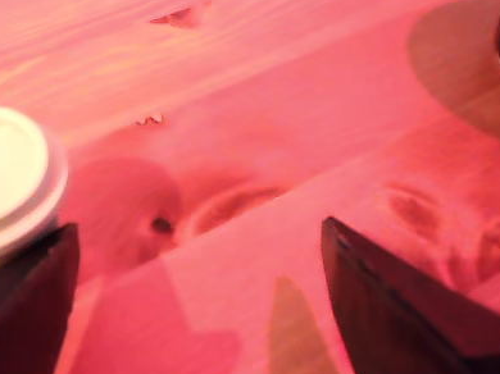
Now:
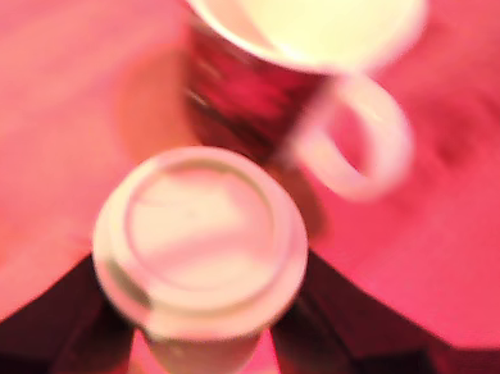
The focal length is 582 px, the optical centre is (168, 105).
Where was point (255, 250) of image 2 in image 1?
moved
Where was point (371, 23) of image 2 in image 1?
out of view
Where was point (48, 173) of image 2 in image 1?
[338, 108]
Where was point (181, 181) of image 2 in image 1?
moved
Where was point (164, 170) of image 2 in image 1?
moved
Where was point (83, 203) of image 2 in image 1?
[390, 143]
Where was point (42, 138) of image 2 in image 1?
[326, 75]
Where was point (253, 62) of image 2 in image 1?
out of view
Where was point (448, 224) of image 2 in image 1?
out of view
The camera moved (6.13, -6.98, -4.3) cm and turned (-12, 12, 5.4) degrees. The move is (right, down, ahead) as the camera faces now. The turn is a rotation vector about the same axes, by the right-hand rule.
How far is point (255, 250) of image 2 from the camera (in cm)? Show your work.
Match in image 1: it moved, so can't triangulate
Depth ≈ 9.2 cm
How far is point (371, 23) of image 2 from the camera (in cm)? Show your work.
Match in image 1: out of view, so can't triangulate
Depth ≈ 22.1 cm
